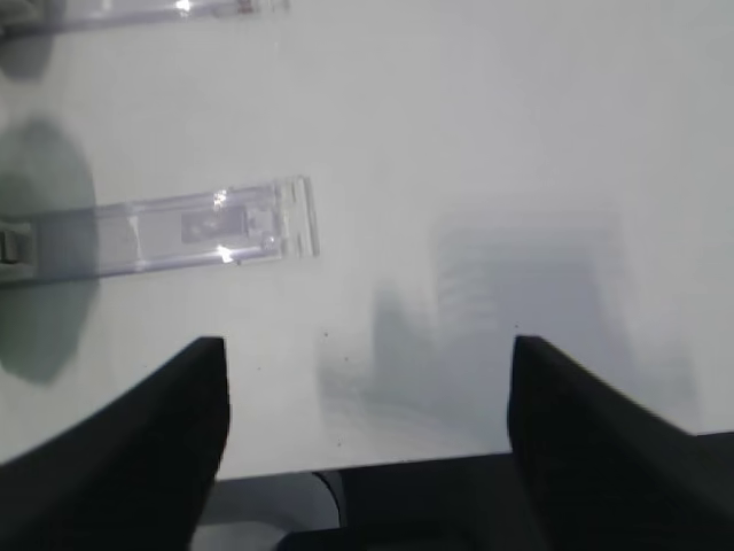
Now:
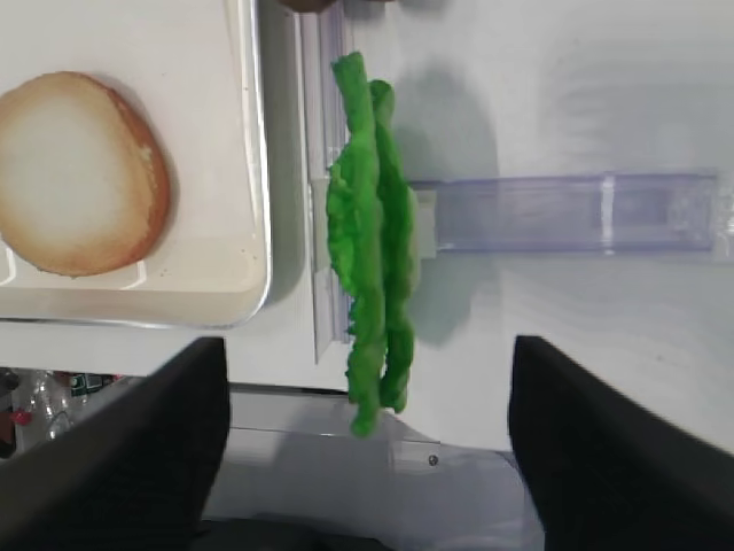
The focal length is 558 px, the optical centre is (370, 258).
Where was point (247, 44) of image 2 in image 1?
out of view
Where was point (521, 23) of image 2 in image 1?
[103, 80]
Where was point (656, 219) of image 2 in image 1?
[235, 230]
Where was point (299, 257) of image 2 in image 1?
out of view
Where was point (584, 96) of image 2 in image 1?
[161, 133]
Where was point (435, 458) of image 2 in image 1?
out of view
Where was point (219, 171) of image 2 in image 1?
out of view
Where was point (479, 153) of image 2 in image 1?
[77, 187]
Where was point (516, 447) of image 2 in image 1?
on the gripper
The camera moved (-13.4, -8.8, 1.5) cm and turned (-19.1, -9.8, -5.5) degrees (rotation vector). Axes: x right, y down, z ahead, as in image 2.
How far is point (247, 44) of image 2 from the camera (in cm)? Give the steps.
Same point in image 1: out of view, so can't triangulate
Depth ≈ 25.6 cm
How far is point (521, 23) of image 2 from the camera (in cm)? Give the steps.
Same point in image 1: (103, 80)
Lens distortion: small
Corrected for the turn = (103, 80) rotated by (19.1, 9.8, 5.5) degrees = (205, -162)
Parallax in x = 205 − 521 = -316 px
Pixels from centre = 205 − 370 = -165 px
Depth = (focal length × move right − pixels from centre × move ahead) ÷ parallax = (558 × (-13.4) − (-165) × 1.5) ÷ (-316) = (-7477.2 − (-247.5)) ÷ (-316) = -7229.7 ÷ (-316) = 22.9 cm
